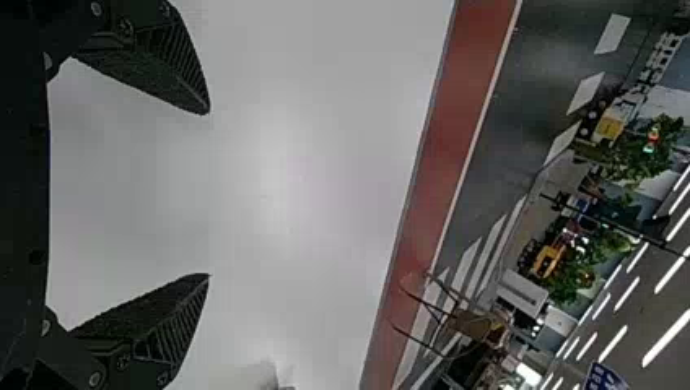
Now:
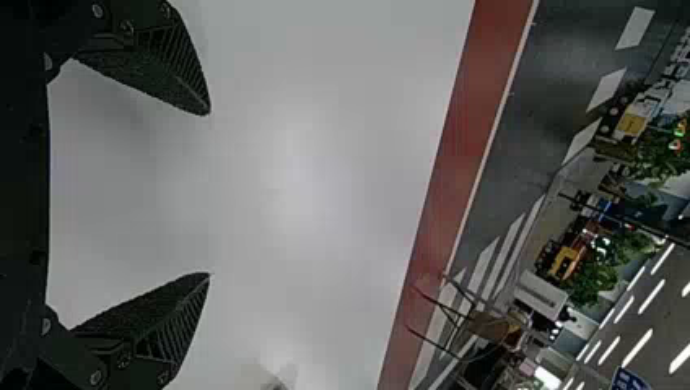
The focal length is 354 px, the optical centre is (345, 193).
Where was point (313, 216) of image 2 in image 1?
[299, 218]
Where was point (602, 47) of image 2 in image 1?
[583, 52]
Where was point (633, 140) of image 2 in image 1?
[611, 143]
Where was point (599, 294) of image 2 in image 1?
[578, 292]
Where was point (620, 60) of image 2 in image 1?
[599, 65]
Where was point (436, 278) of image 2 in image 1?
[421, 277]
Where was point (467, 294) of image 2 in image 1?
[451, 293]
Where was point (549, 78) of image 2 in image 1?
[530, 82]
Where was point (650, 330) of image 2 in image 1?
[625, 326]
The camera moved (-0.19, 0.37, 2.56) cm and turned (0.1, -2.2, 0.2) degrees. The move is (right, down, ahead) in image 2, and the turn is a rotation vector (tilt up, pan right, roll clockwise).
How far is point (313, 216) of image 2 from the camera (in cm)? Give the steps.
In image 1: (299, 218)
Lens distortion: small
Without the rotation = (299, 218) rotated by (-0.1, 2.2, -0.2) degrees = (313, 219)
Parallax in y = 219 - 216 = 3 px, too small to triangulate
Depth ≈ 33.9 cm
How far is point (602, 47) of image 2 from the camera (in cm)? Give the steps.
In image 1: (583, 52)
Lens distortion: small
Without the rotation = (583, 52) rotated by (-0.1, 2.2, -0.2) degrees = (603, 48)
Parallax in x = 603 - 602 = 1 px, too small to triangulate
Depth ≈ 438.9 cm
